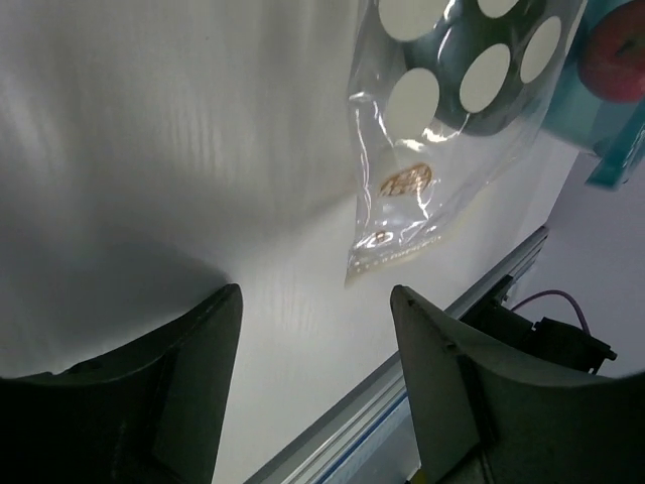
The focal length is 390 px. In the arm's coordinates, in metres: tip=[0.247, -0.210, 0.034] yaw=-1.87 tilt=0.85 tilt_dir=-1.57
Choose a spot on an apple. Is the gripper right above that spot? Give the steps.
Apple: at (612, 61)
Going straight down, the gripper lands at: (268, 263)
Gap right in the picture ≈ 0.334 m
Gap up in the picture ≈ 0.039 m
Picture right, in the arm's axes = (cos(yaw), sin(yaw)) = (cos(-1.87), sin(-1.87)) = (-0.295, -0.956)
Picture up, in the arm's axes = (-sin(yaw), cos(yaw)) = (0.956, -0.295)
Move = gap right * picture right + gap up * picture up = 0.334 * (-0.295, -0.956) + 0.039 * (0.956, -0.295) = (-0.061, -0.331) m
New position = tip + move = (0.247, -0.210) + (-0.061, -0.331) = (0.186, -0.541) m
Distance to move = sqrt((-0.061)^2 + (-0.331)^2) = 0.337 m
Lined up (within 0.02 m)? 0.337 >= 0.02, so no
